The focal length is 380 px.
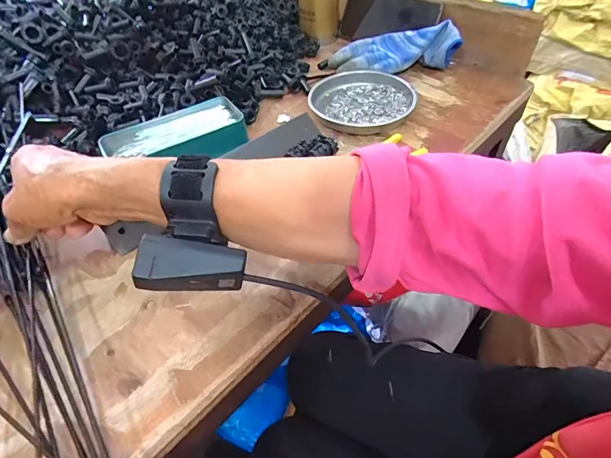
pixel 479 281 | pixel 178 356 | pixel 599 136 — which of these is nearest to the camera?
pixel 479 281

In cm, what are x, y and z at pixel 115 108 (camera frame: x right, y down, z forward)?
(-23.4, -14.8, 46.1)

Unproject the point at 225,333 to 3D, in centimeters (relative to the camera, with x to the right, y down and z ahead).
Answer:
(-6.2, 8.1, 28.8)

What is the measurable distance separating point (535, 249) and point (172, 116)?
0.404 m

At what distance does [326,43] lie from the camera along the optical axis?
0.636 m

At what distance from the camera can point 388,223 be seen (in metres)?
0.226

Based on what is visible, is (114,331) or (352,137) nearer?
(114,331)

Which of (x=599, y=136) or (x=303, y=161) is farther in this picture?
(x=599, y=136)

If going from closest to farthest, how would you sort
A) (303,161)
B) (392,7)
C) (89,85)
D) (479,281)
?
(479,281) < (303,161) < (89,85) < (392,7)

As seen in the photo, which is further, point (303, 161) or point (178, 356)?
point (178, 356)

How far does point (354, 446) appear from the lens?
0.390m

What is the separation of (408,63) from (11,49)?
0.552 meters

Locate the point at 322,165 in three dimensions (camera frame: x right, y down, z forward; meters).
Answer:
(0.011, -0.041, 0.240)

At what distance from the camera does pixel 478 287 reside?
22.5 centimetres

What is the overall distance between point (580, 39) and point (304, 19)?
1295 mm

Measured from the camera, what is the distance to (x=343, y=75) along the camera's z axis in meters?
0.519

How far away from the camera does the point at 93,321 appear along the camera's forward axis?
30.1 centimetres

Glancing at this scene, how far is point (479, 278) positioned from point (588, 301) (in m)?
0.051

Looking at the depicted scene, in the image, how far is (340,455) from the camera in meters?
0.381

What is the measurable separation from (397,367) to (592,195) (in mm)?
306

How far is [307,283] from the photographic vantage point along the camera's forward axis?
1.040 ft

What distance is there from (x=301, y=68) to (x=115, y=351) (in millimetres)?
455

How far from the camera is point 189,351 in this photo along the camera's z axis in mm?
280
